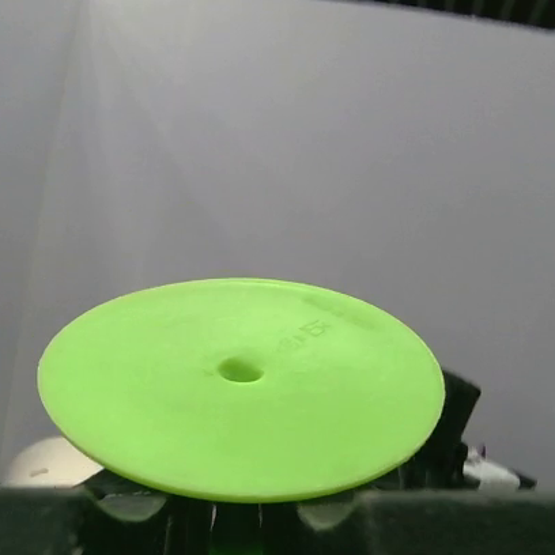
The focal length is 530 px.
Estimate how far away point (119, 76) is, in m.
0.898
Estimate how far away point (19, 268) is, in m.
0.990
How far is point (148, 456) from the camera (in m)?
0.075
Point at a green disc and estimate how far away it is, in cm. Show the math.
Location: (259, 391)
Opposite edges: (40, 390), (442, 390)
Size in pixels = 442 − 40 = 402 px
Real size ≈ 6.8 cm
Distance from the camera = focal length × real size / size in pixels = 530 × 6.8 / 402 = 9.0 cm
